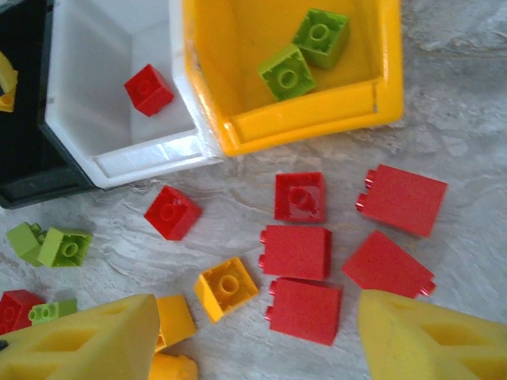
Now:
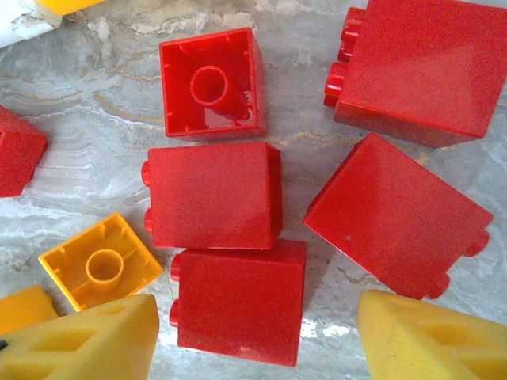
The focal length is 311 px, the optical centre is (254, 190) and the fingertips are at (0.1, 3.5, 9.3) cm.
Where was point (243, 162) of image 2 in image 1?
[312, 236]
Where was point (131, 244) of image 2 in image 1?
[242, 274]
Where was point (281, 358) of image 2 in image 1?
[324, 340]
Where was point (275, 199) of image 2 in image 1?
[327, 256]
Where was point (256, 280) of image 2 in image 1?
[313, 297]
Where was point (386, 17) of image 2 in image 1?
[385, 177]
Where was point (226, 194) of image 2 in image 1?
[302, 251]
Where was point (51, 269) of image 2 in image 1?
[205, 280]
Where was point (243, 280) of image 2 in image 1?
[306, 296]
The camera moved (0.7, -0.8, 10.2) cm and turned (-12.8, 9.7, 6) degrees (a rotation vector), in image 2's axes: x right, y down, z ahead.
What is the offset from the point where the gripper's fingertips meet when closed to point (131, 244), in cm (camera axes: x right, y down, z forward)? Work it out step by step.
Same point in image 1: (242, 274)
Lens distortion: small
Without the rotation = (242, 274) rotated by (12.8, -9.7, -6) degrees = (195, 207)
Parallax in x = 195 − 131 = 64 px
Pixels from centre = 195 − 254 = -59 px
Depth = (focal length × move right − pixels from centre × move ahead) ÷ parallax = (311 × 0.7 − (-59) × 10.2) ÷ 64 = (217.7 − (-601.8)) ÷ 64 = 819.5 ÷ 64 = 12.8 cm
Right of the camera = (x − centre x) × depth ÷ focal length = (131 − 254) × 12.8 ÷ 311 = -5.1 cm
Down from the camera = (y − centre y) × depth ÷ focal length = (244 − 190) × 12.8 ÷ 311 = 2.2 cm
From the fingertips = (right, down, depth) − fingertips = (-5.1, 2.2, 12.8) − (0.1, 3.5, 9.3) = (-5.2, -1.3, 3.5) cm
Between the fingers? no
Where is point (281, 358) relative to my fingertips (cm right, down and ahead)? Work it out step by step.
Same point in image 1: (324, 340)
Lens distortion: small
Without the rotation = (324, 340) rotated by (12.8, -9.7, -6) degrees = (277, 254)
Parallax in y = 254 − 358 = -104 px
Pixels from centre = 254 − 190 = 64 px
Depth = (focal length × move down − pixels from centre × move ahead) ÷ parallax = (311 × (-0.8) − 64 × 10.2) ÷ (-104) = (-248.8 − 652.8) ÷ (-104) = -901.6 ÷ (-104) = 8.7 cm
Right of the camera = (x − centre x) × depth ÷ focal length = (281 − 254) × 8.7 ÷ 311 = 0.8 cm
Down from the camera = (y − centre y) × depth ÷ focal length = (358 − 190) × 8.7 ÷ 311 = 4.7 cm
From the fingertips = (right, down, depth) − fingertips = (0.8, 4.7, 8.7) − (0.1, 3.5, 9.3) = (0.7, 1.2, -0.6) cm
Between the fingers? yes
